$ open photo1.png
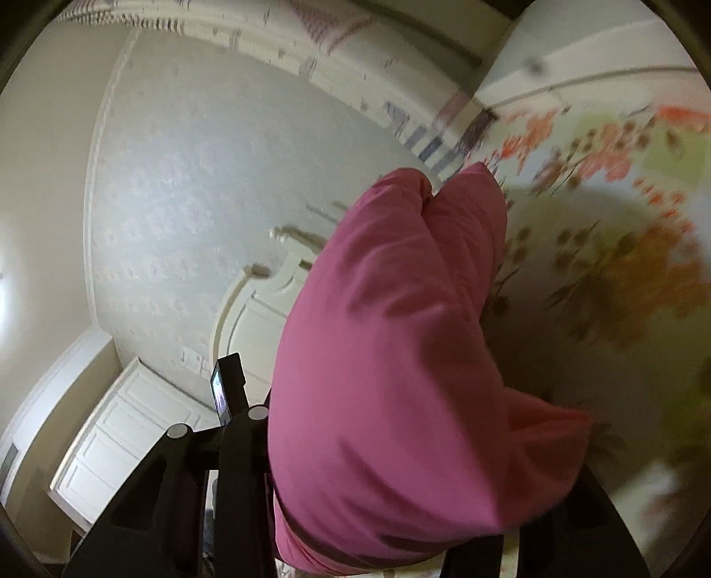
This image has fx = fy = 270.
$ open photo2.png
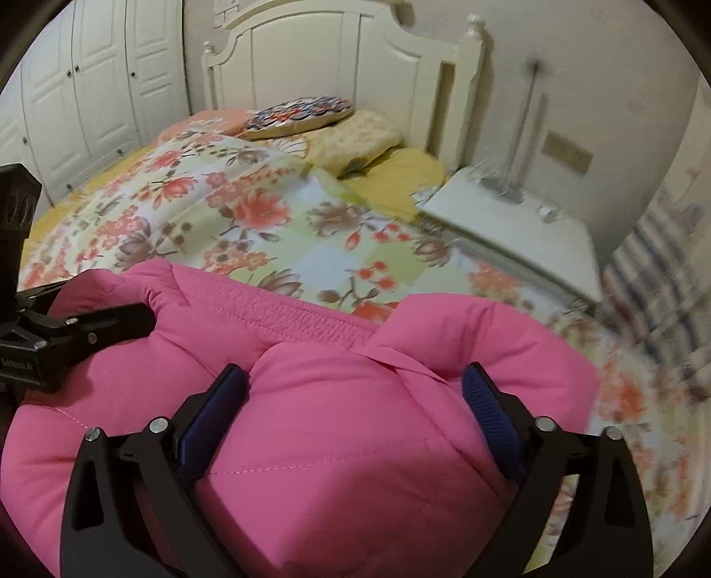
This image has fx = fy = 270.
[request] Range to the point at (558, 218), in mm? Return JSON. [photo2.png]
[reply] {"value_mm": 665}
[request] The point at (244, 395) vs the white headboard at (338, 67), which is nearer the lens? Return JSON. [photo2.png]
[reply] {"value": "point at (244, 395)"}
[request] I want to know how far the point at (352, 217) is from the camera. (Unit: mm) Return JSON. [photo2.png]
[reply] {"value_mm": 336}
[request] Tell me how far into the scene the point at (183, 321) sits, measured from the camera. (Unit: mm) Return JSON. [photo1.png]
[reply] {"value_mm": 1714}
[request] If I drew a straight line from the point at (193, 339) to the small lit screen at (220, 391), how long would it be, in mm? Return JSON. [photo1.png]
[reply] {"value_mm": 1876}
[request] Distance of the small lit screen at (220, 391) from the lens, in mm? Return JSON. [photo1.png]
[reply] {"value_mm": 271}
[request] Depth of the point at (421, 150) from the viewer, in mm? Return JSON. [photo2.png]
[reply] {"value_mm": 853}
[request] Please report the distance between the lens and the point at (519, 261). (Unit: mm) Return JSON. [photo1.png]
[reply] {"value_mm": 204}
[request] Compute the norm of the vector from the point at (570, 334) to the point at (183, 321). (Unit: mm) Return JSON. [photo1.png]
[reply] {"value_mm": 2122}
